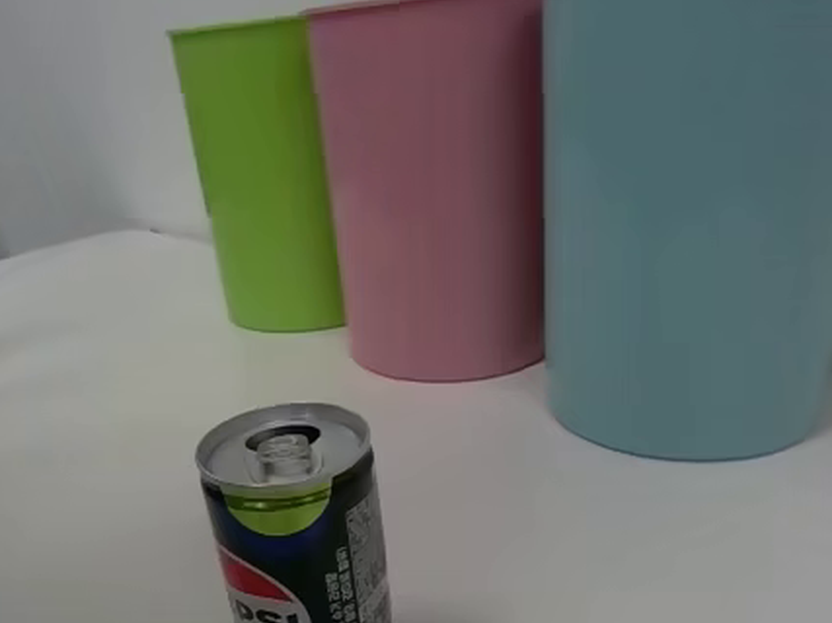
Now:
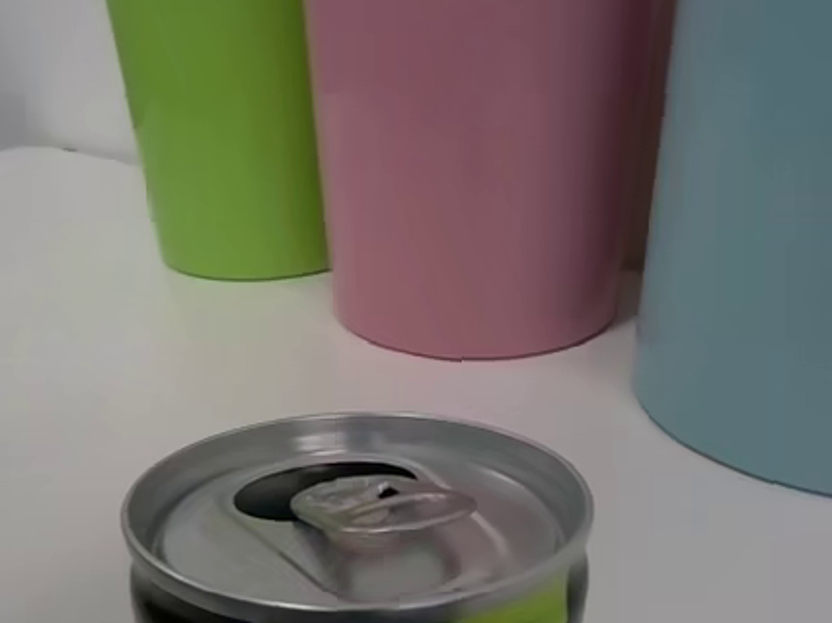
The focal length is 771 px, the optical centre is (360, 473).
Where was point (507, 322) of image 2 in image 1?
[463, 356]
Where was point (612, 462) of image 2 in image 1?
[517, 443]
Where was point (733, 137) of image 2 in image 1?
[569, 239]
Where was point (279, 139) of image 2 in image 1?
[312, 232]
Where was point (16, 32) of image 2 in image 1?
[117, 142]
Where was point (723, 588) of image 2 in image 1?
[562, 508]
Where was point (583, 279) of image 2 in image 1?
[515, 326]
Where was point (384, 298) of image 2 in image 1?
[380, 342]
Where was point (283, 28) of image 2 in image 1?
[313, 159]
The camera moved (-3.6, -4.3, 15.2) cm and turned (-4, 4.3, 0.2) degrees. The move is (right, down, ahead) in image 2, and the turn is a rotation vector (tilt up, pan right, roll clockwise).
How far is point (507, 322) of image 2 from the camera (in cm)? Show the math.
In image 1: (463, 356)
Lens distortion: small
Without the rotation = (463, 356) rotated by (4, -4.3, -0.2) degrees = (405, 301)
Parallax in x = 405 - 507 = -102 px
Pixels from centre = 405 - 360 = 45 px
Depth = (focal length · move right - pixels from centre · move ahead) / parallax = (771 · (-3.6) - 45 · 15.2) / (-102) = (-2775.6 - 684) / (-102) = -3459.6 / (-102) = 33.9 cm
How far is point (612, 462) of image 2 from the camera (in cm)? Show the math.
In image 1: (517, 443)
Lens distortion: small
Without the rotation = (517, 443) rotated by (4, -4.3, -0.2) degrees = (458, 389)
Parallax in x = 458 - 612 = -154 px
Pixels from centre = 458 - 360 = 98 px
Depth = (focal length · move right - pixels from centre · move ahead) / parallax = (771 · (-3.6) - 98 · 15.2) / (-154) = (-2775.6 - 1489.6) / (-154) = -4265.2 / (-154) = 27.7 cm
